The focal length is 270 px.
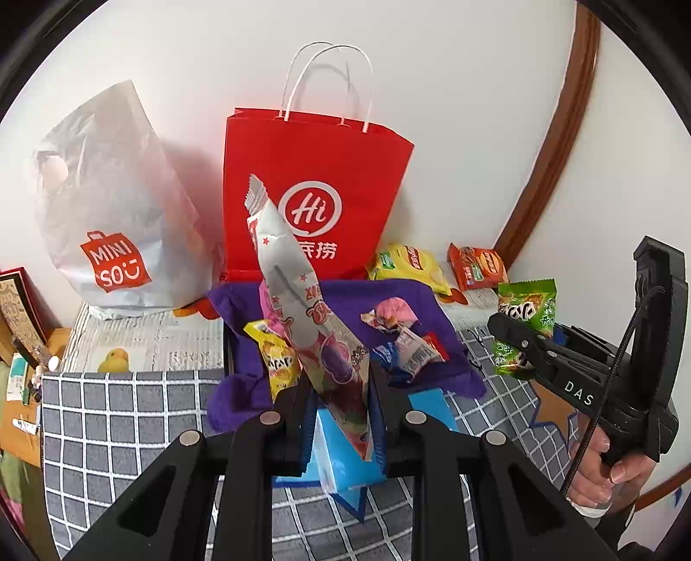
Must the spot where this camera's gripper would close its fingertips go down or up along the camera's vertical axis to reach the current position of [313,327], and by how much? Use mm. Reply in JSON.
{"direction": "up", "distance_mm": 25}

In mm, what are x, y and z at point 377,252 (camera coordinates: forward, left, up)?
(489, -69, 89)

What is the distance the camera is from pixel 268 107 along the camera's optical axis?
29.6 cm

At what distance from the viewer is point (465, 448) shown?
6.6cm

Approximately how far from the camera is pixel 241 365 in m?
0.299

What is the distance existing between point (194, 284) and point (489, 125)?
61.6cm

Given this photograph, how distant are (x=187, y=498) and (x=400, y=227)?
555mm

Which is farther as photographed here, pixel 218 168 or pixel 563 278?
pixel 563 278

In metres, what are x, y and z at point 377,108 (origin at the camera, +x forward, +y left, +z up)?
(0.339, -0.059, 0.305)

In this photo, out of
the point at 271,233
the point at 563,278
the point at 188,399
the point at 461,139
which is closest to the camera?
the point at 271,233

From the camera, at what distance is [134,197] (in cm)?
19.9

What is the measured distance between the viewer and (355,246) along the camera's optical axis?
1.284 feet

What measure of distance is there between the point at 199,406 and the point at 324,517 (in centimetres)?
18.4

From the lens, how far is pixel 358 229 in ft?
1.220

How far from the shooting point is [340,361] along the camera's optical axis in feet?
0.320

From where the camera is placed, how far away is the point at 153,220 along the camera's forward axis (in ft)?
0.760

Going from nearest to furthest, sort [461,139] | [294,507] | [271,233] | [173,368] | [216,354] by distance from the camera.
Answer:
[271,233] < [294,507] < [173,368] < [216,354] < [461,139]

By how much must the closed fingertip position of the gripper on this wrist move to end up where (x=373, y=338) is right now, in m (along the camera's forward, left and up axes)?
(0.265, -0.050, -0.023)

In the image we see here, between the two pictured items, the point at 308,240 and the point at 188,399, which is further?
the point at 308,240

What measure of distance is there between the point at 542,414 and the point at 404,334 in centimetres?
31.2

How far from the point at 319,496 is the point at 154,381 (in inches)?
9.16

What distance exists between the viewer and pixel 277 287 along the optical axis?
0.088 meters

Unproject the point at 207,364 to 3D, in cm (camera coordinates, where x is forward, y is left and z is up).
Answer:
(30.5, 17.2, -8.3)

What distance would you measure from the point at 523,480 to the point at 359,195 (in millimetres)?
340

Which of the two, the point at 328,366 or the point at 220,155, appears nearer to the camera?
the point at 328,366

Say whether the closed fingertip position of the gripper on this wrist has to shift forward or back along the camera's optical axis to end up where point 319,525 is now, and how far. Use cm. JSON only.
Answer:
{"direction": "forward", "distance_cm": 6.8}

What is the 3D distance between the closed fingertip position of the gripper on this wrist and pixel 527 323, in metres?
0.140
